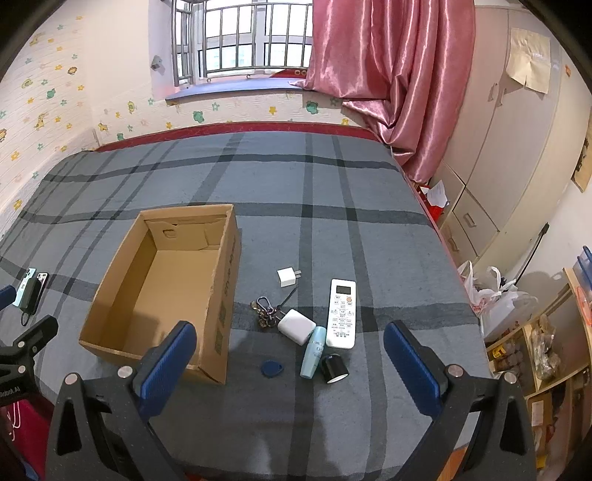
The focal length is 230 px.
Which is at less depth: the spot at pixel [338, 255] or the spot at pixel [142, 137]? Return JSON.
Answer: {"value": "spot at pixel [338, 255]"}
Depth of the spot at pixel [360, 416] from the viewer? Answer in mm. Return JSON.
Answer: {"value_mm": 264}
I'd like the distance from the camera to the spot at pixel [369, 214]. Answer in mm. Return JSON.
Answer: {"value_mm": 574}
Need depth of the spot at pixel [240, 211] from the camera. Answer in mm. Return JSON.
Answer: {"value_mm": 569}
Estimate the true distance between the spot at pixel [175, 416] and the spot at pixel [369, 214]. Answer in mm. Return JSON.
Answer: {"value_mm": 614}
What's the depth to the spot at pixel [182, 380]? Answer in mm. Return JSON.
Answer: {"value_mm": 294}
